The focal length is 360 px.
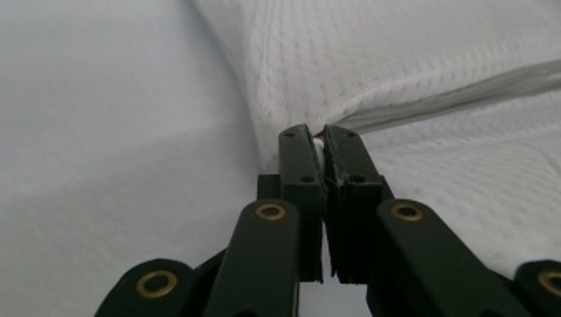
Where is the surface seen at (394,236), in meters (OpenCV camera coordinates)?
(0.020, 0.014, 0.065)

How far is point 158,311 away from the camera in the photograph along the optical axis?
52mm

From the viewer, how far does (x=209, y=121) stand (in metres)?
0.156

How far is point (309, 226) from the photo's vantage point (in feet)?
0.264

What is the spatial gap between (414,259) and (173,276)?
1.55 inches

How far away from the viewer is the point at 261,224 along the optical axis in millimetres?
69

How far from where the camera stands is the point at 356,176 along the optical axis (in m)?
0.082

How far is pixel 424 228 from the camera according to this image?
0.067m

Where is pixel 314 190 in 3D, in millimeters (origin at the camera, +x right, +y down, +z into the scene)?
(8, 7, 80)

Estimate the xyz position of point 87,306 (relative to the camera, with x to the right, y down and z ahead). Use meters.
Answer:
(-0.061, 0.046, 0.113)

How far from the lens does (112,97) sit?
0.476 feet

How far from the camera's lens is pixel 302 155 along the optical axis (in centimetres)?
9.4

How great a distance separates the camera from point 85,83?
144 mm
